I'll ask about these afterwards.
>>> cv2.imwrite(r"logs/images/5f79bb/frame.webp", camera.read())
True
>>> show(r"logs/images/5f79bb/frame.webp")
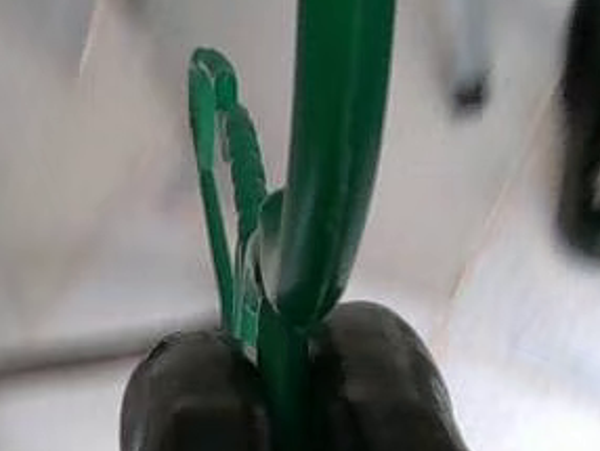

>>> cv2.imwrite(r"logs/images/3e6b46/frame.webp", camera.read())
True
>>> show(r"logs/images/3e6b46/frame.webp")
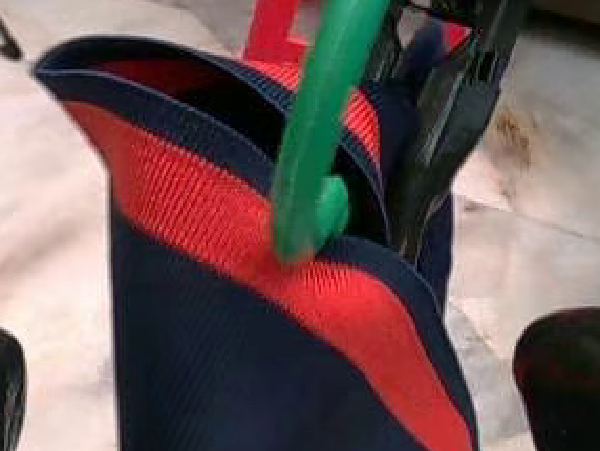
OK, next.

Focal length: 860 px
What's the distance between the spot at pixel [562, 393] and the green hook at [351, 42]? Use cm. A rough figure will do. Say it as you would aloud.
five centimetres
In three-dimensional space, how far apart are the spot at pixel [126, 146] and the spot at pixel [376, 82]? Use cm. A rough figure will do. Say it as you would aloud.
twelve centimetres
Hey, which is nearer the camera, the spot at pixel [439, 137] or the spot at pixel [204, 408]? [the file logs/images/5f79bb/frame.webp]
the spot at pixel [204, 408]
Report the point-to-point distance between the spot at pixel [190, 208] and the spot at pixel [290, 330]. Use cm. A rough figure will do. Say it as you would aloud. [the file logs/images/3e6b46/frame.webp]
three centimetres
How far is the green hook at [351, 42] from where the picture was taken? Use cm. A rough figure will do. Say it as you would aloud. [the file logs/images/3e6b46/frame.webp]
eleven centimetres
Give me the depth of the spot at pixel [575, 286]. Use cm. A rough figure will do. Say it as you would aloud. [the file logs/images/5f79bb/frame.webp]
sixty-one centimetres
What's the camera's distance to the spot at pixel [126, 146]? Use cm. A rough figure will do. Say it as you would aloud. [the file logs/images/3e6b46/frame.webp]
thirteen centimetres
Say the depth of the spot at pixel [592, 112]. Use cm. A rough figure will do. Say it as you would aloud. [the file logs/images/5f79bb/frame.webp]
fifty-eight centimetres
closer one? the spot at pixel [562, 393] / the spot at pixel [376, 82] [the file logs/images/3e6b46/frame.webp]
the spot at pixel [562, 393]
